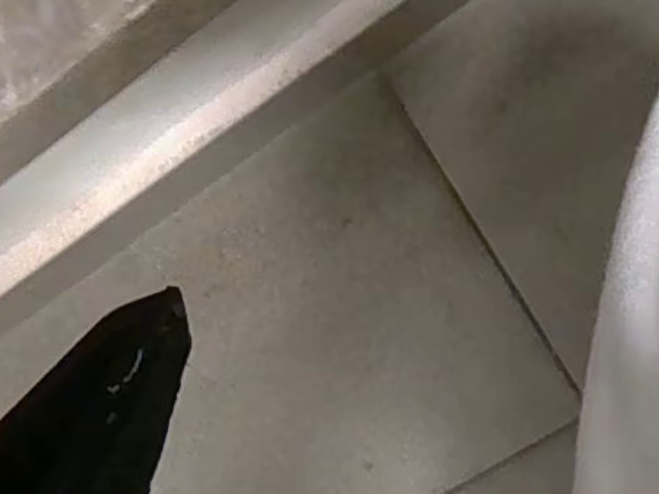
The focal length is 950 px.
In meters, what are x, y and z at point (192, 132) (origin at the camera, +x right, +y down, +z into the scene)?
(-0.070, -0.059, 0.524)

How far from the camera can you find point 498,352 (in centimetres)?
57.2

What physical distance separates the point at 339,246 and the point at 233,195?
0.074 metres

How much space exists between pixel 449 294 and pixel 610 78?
0.157m

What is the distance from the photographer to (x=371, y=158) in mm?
586

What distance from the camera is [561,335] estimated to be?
0.560 m

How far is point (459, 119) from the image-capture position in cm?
56.8

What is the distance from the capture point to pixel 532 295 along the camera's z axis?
56.4 centimetres

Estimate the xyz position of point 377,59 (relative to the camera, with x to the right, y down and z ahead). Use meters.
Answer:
(0.029, -0.106, 0.562)

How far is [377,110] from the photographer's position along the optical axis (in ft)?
1.910

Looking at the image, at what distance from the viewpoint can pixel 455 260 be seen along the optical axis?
57.6 centimetres

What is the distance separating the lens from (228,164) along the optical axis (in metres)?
0.591

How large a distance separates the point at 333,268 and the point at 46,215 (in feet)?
0.548

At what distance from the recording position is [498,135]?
0.562 meters

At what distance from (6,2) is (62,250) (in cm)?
25.1

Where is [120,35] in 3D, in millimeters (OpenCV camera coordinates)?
(-65, -66, 322)

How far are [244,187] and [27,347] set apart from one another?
0.190 m
